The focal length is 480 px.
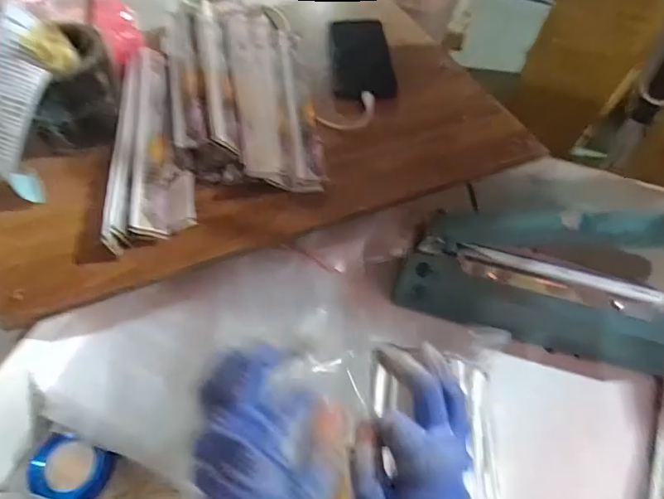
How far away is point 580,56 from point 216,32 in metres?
1.098

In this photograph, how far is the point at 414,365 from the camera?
321 mm

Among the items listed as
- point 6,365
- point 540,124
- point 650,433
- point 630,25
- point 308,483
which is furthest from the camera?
point 540,124

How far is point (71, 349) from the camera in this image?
0.438 m

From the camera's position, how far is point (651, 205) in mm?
515

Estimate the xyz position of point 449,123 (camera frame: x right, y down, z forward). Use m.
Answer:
(0.132, -0.141, 0.536)

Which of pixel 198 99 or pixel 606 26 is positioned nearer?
pixel 198 99

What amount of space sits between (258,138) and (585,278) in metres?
0.376

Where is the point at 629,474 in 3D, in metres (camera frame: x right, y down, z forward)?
(0.290, 0.219, 0.465)

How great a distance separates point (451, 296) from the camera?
1.841ft

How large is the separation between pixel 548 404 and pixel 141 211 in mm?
455

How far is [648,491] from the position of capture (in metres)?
0.457

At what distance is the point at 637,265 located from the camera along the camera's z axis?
0.587 m

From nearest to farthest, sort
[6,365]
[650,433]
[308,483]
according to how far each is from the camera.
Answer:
[308,483] → [6,365] → [650,433]

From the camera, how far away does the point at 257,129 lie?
49.3 cm

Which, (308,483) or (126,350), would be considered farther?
(126,350)

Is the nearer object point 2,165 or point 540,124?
point 2,165

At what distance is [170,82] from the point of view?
1.733 ft

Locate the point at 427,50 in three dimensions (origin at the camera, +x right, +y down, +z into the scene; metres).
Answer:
(0.129, -0.268, 0.645)

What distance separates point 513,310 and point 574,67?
104.2cm

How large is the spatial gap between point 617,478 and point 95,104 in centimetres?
62.6

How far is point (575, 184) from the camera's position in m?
0.561

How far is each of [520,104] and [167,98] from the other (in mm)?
1240
